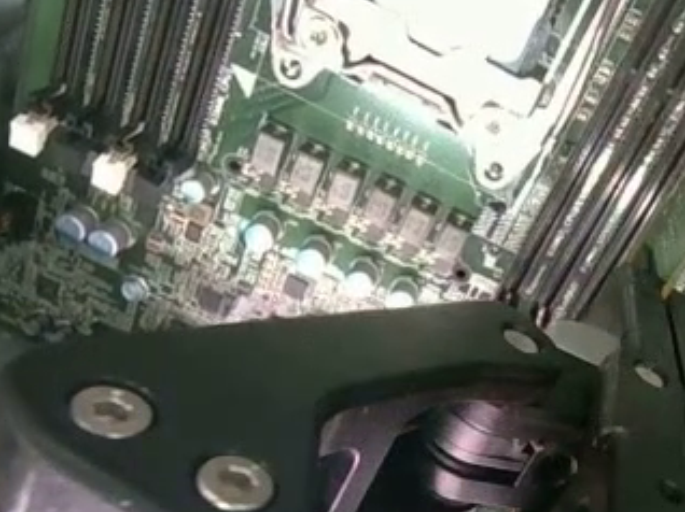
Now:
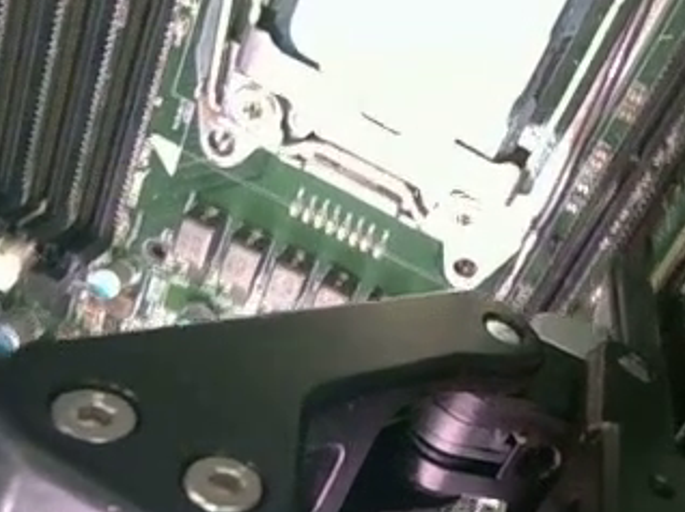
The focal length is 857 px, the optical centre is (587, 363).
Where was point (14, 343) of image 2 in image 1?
[113, 248]
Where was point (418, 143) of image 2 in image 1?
[456, 63]
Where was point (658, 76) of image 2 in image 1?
[650, 2]
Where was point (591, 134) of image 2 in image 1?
[597, 53]
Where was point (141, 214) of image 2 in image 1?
[221, 133]
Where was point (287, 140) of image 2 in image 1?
[347, 63]
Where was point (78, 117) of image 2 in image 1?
[173, 49]
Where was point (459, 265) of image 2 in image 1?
[489, 170]
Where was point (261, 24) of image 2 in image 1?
out of view
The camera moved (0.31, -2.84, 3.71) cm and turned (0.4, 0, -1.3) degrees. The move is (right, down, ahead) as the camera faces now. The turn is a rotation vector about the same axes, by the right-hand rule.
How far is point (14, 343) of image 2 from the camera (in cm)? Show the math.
In image 1: (113, 248)
Lens distortion: too large to triangulate
Estimated depth ≈ 19.5 cm
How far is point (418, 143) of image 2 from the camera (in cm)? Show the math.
In image 1: (456, 63)
Lens distortion: small
With the camera's turn undone = (456, 63) rotated by (-0.4, 0, 1.3) degrees = (463, 67)
Shift in y = 67 − 143 = -76 px
Pixels from centre = 67 − 363 = -296 px
Depth = (focal length × move down − pixels from centre × move ahead) / shift = (857 × (-2.84) − (-296) × 3.71) / (-76) = (-2433.88 − (-1098.16)) / (-76) = -1335.72 / (-76) = 17.6 cm
